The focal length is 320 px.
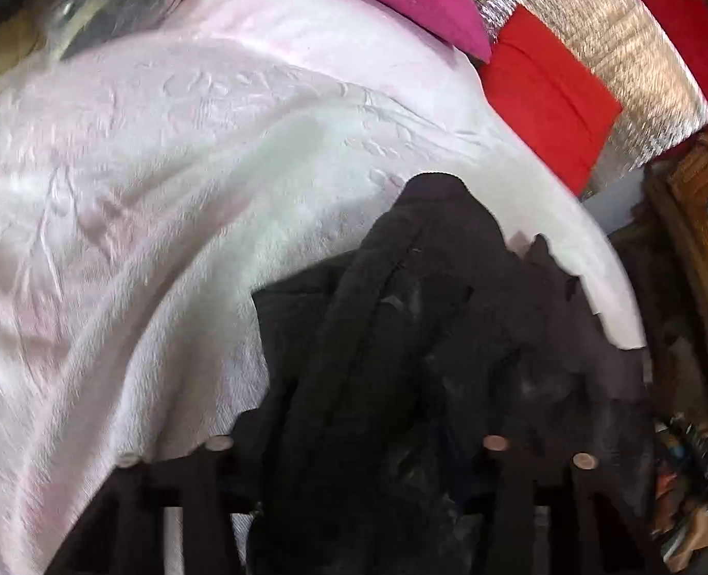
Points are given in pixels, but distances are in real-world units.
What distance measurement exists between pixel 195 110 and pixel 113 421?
202mm

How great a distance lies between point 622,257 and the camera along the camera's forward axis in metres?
0.841

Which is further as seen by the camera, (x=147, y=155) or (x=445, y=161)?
(x=445, y=161)

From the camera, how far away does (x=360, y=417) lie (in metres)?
0.089

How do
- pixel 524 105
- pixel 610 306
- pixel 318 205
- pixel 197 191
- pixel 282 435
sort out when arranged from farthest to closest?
pixel 524 105 > pixel 610 306 > pixel 318 205 > pixel 197 191 > pixel 282 435

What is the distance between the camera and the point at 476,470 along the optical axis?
2.44 inches

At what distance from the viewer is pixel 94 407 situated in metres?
0.081

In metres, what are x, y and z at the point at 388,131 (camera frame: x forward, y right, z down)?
(0.267, 0.032, -0.145)

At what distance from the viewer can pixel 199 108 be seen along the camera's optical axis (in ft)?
0.597

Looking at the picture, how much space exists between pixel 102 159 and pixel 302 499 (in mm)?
203

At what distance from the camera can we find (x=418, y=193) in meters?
0.194

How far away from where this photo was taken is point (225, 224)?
0.144 meters

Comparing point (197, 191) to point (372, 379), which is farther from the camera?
point (197, 191)

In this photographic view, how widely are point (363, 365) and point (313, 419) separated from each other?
25 millimetres

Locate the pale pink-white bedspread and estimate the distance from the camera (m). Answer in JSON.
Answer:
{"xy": [151, 180], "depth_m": 0.141}

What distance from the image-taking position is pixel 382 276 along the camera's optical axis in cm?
12.6

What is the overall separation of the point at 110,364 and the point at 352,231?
145 millimetres

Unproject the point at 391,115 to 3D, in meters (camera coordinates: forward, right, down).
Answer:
(0.289, 0.038, -0.176)
